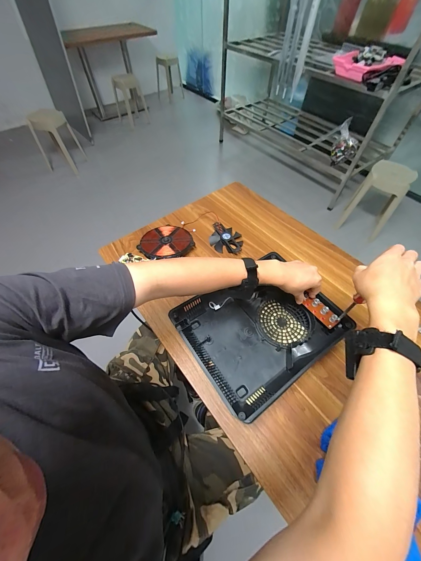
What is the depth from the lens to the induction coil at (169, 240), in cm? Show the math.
Edge pixels: (136, 246), (193, 239)
Physical size across the line of sight: about 17.7 cm
Apparent size = sqrt((193 - 136)^2 + (246 - 239)^2) = 57 px
Focal length: about 220 px
Distance = focal length * physical size / apparent size = 220 * 17.7 / 57 = 68.3 cm
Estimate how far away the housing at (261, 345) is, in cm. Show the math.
Edge pixels: (237, 418), (348, 316)
Physical size across the line of sight: about 35.4 cm
Apparent size = sqrt((348 - 237)^2 + (418 - 316)^2) = 151 px
Distance = focal length * physical size / apparent size = 220 * 35.4 / 151 = 51.6 cm
